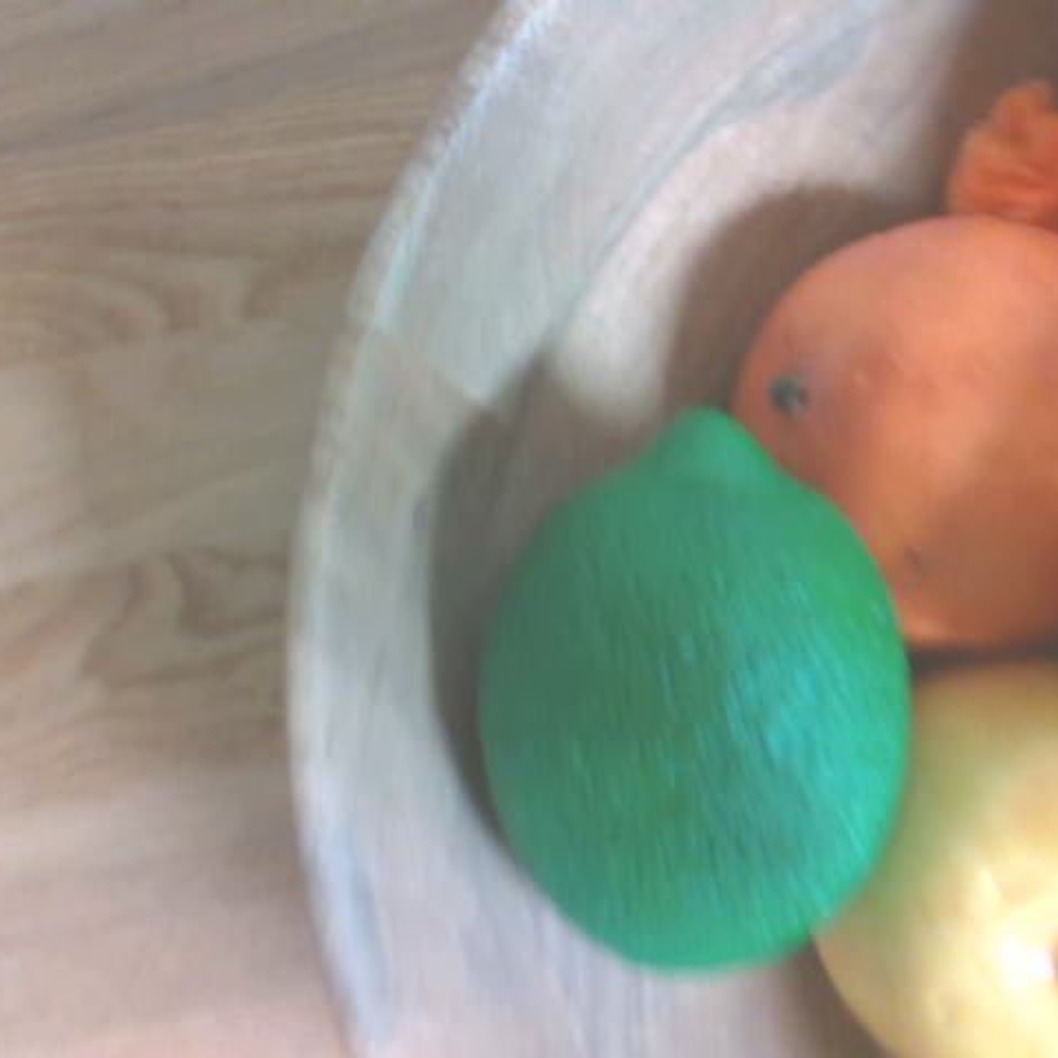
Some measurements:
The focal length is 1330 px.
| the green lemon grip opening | 7cm |
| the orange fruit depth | 21cm |
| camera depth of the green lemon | 19cm |
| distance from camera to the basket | 20cm |
